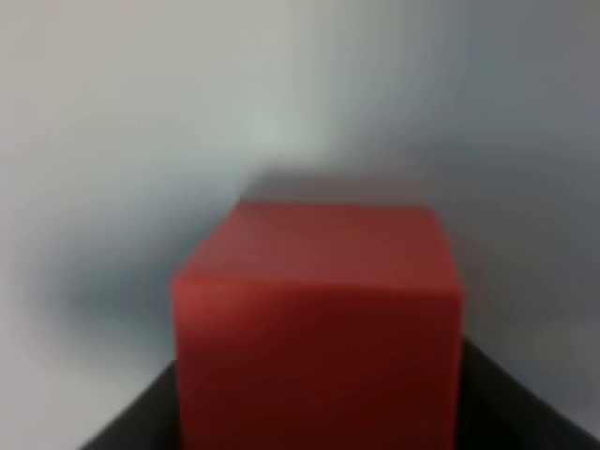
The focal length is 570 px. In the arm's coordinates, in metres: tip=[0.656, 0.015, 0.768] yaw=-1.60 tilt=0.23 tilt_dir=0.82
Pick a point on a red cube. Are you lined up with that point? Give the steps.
Red cube: pixel (319, 319)
Going straight down, the gripper lands at: (320, 341)
Error right in the image ~ 0.004 m
Error up in the image ~ 0.025 m
Image right, in the arm's axes = (cos(yaw), sin(yaw)) = (cos(-1.60), sin(-1.60)) = (-0.029, -1.000)
Image up, in the arm's axes = (-sin(yaw), cos(yaw)) = (1.000, -0.029)
Move = error right * image right + error up * image up = 0.004 * (-0.029, -1.000) + 0.025 * (1.000, -0.029) = (0.025, -0.005) m
Target = tip + move = (0.656, 0.015) + (0.025, -0.005) = (0.681, 0.010) m
Distance to move = sqrt(0.025**2 + (-0.005)**2) = 0.025 m
Lined up (within 0.02 m)? 0.025 >= 0.02, so no
